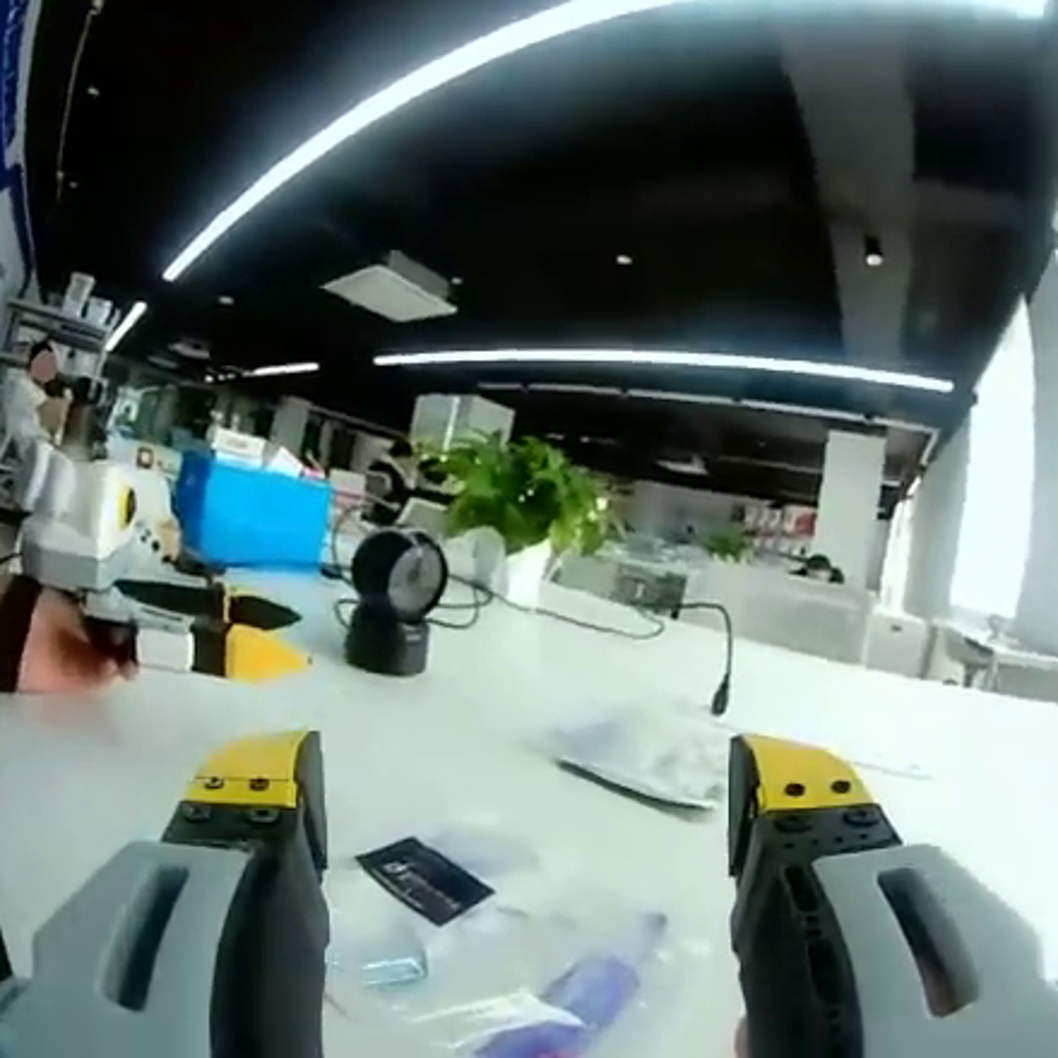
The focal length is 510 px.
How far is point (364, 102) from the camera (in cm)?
171.3
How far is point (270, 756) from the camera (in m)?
0.083
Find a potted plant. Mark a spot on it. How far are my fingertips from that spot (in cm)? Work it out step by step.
Where the fingertips would meet: at (590, 704), depth ~ 12.8 cm
Potted plant: at (525, 491), depth ~ 92.9 cm
Ahead = object depth - fingertip depth = 92.9 - 12.8 = 80.1 cm
Right of the fingertips ~ -5.2 cm
Down from the fingertips ~ -6.5 cm
Total distance = sqrt(ahead**2 + right**2 + down**2) = sqrt(80.1**2 + (-5.2)**2 + (-6.5)**2) = 80.5 cm
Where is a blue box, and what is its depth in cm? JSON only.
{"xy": [246, 515], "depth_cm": 63.2}
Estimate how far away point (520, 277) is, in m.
3.700
